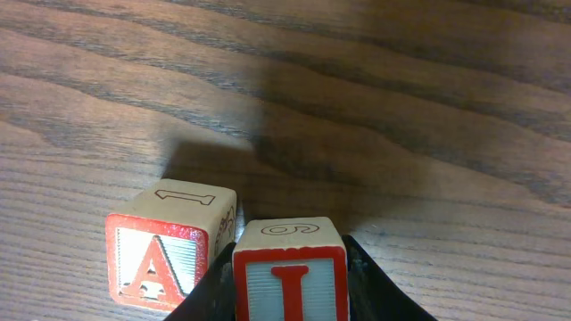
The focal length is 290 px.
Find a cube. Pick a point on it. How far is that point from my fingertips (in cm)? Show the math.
Where the fingertips would meet: at (282, 265), depth ≈ 9.5 cm
Cube: at (169, 231), depth ≈ 7.8 cm
Forward = object depth - fingertip depth = 7.8 - 9.5 = -1.7 cm
Right of the fingertips ≈ -3.0 cm
Down from the fingertips ≈ -1.5 cm
Total distance = sqrt(forward^2 + right^2 + down^2) = sqrt((-1.7)^2 + (-3.0)^2 + (-1.5)^2) = 3.8 cm
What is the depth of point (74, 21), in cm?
9.5
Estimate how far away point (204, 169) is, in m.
0.104
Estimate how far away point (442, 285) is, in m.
0.105
